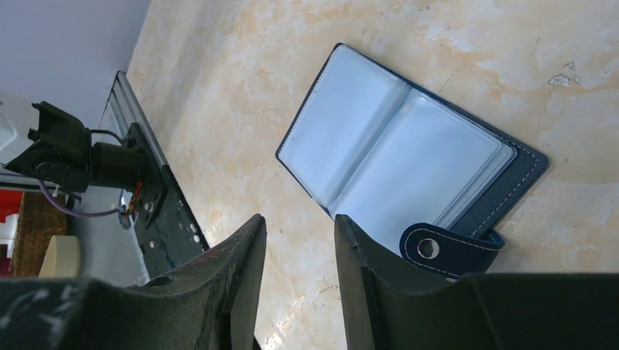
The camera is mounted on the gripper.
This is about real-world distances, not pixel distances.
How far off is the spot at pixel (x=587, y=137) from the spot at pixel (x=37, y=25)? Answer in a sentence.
The real-world distance between the spot at pixel (x=37, y=25) and the spot at pixel (x=587, y=137) is approximately 76.5 centimetres.
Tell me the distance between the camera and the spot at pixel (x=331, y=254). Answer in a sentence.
The spot at pixel (x=331, y=254) lies at roughly 22.2 centimetres from the camera.
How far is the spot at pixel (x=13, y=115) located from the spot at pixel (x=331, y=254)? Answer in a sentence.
The direct distance between the spot at pixel (x=13, y=115) and the spot at pixel (x=331, y=254) works out to 37.2 centimetres.
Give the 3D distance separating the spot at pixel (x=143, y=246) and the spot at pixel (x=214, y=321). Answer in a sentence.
A string stretched from the spot at pixel (x=143, y=246) to the spot at pixel (x=214, y=321) would measure 42.9 centimetres.
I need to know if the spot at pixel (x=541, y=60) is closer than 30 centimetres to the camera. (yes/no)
Yes.
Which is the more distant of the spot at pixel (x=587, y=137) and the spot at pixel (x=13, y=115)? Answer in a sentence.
Between the spot at pixel (x=13, y=115) and the spot at pixel (x=587, y=137), the one that lies farther from the camera is the spot at pixel (x=13, y=115).
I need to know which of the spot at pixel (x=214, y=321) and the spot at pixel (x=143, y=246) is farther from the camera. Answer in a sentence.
Between the spot at pixel (x=214, y=321) and the spot at pixel (x=143, y=246), the object deeper in the scene is the spot at pixel (x=143, y=246).
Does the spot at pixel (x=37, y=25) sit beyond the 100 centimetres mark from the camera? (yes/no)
No.
